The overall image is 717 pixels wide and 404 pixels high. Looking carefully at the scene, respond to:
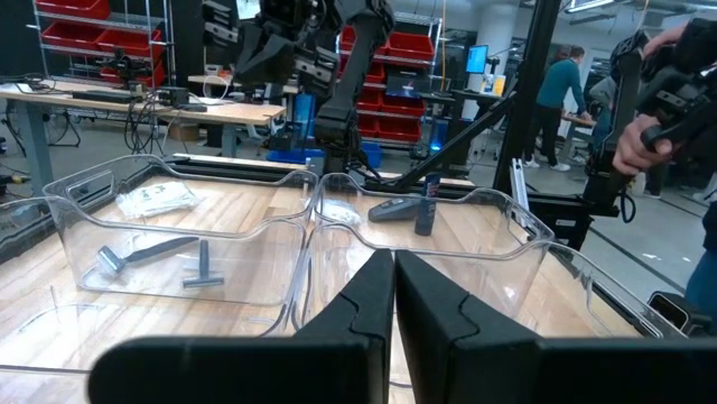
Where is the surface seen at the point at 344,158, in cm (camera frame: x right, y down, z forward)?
(-3.4, -9.4, 73.0)

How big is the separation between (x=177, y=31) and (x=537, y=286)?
435.7 cm

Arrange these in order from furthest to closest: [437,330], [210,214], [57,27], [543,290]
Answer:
[57,27]
[210,214]
[543,290]
[437,330]

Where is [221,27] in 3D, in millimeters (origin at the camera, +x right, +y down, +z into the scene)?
(-173, -220, 445)

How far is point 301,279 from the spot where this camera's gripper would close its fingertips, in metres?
0.310

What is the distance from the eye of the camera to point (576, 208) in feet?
2.614

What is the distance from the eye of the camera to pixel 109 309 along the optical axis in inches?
13.67

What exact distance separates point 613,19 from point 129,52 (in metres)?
5.077

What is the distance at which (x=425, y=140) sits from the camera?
4147 millimetres

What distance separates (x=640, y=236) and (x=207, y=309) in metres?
3.501

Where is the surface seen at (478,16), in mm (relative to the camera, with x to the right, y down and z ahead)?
(1244, -2003, 3812)

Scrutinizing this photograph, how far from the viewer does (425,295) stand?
7.5 centimetres

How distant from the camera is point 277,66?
437 mm

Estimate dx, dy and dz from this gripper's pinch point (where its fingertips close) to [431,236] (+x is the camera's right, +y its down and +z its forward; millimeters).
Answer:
(106, 31, 491)

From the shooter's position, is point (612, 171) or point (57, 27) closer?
point (612, 171)

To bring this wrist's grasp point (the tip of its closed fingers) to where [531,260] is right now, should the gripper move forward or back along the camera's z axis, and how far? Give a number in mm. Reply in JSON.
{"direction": "forward", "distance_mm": 253}

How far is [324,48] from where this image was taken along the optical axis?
0.467 meters

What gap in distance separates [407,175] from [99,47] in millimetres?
4106

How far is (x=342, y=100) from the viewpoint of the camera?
68.6 cm

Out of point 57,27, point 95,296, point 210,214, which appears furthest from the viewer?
point 57,27

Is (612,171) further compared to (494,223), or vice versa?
(612,171)

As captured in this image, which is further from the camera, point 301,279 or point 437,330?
point 301,279

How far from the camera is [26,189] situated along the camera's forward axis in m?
2.528

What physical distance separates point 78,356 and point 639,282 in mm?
2739

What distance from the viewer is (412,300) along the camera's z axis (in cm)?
8.3

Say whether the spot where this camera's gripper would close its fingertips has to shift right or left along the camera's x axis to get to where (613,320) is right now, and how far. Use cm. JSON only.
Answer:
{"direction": "right", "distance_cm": 28.9}

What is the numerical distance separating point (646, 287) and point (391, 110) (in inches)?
110.71
